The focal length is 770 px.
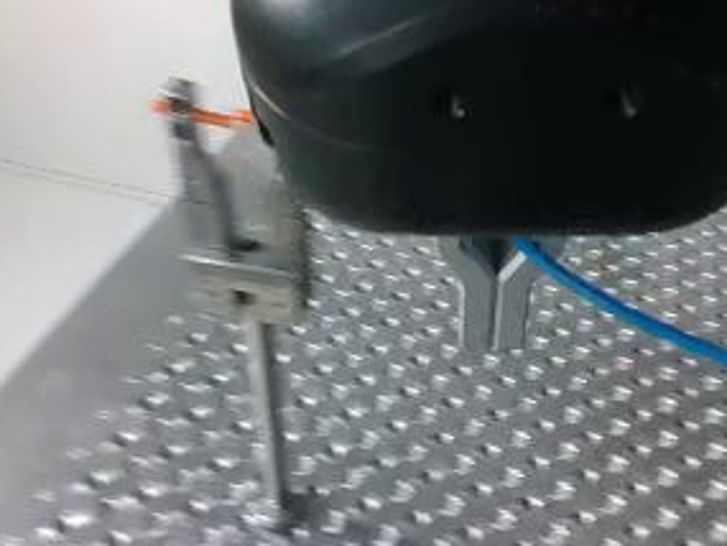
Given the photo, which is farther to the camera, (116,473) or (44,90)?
(44,90)

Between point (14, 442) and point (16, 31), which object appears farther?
point (16, 31)

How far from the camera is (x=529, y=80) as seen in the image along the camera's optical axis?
3.00 inches

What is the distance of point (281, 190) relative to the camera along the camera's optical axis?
0.198 m

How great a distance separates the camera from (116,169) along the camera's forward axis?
1621 millimetres

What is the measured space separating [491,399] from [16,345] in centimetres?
117.2

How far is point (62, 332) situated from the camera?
1.199 feet

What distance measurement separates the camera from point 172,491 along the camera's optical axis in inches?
11.84

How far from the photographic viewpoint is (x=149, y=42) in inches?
55.39

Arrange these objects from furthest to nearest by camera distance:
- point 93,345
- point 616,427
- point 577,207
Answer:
point 93,345
point 616,427
point 577,207

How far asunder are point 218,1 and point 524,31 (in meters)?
1.337

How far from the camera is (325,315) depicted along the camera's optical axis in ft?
1.238

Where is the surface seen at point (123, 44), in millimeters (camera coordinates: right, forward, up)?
(-422, 1426, 404)

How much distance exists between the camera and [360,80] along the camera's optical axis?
0.079 metres

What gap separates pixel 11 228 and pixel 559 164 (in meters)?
1.640

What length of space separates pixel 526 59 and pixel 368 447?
0.259 m

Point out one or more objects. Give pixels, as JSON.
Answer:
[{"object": "blue cable", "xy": [725, 363]}]

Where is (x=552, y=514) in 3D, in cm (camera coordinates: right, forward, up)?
(7.2, 29.3, -9.3)
